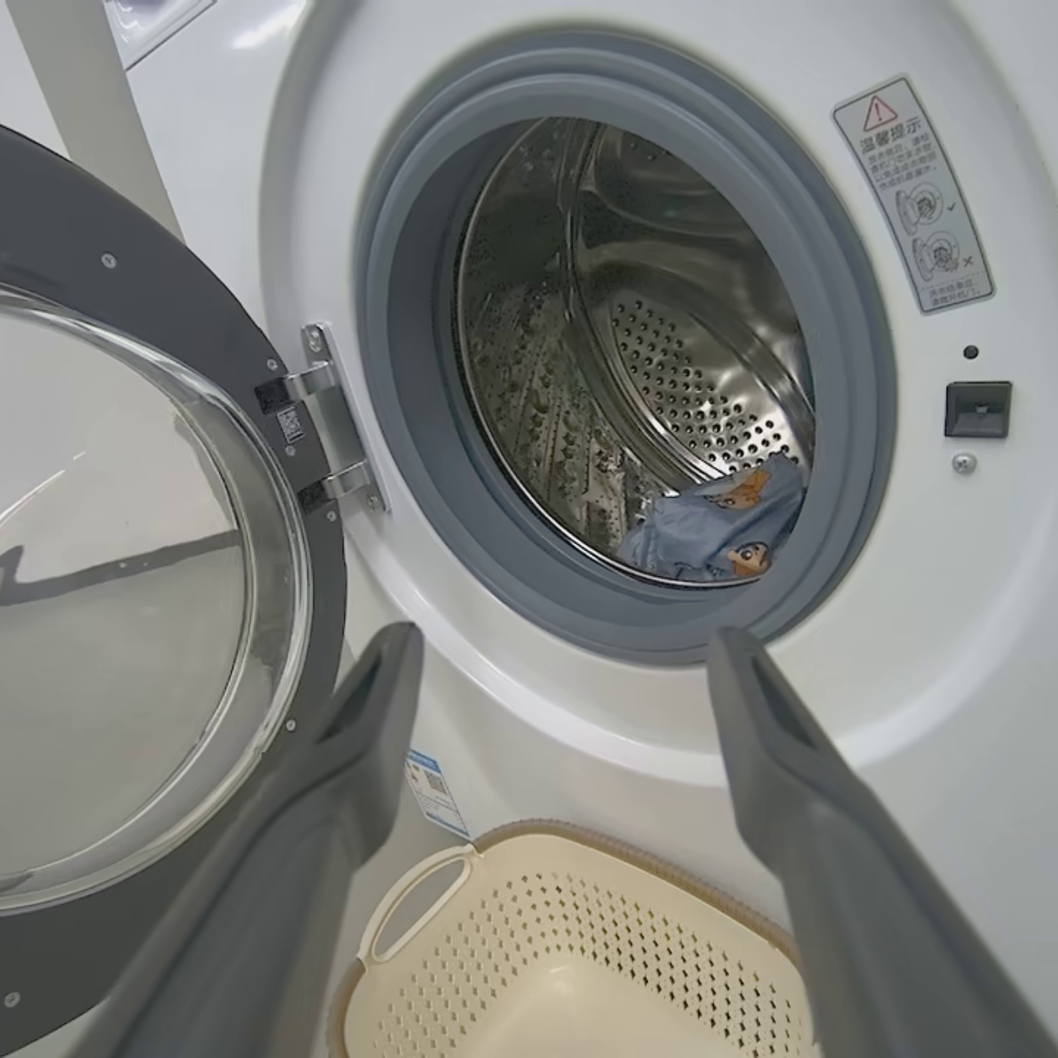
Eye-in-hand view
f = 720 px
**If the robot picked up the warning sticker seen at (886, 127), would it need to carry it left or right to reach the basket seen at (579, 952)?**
left

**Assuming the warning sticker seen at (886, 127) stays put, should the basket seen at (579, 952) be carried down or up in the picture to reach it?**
up

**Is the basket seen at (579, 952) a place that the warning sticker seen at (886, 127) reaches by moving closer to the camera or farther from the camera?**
farther

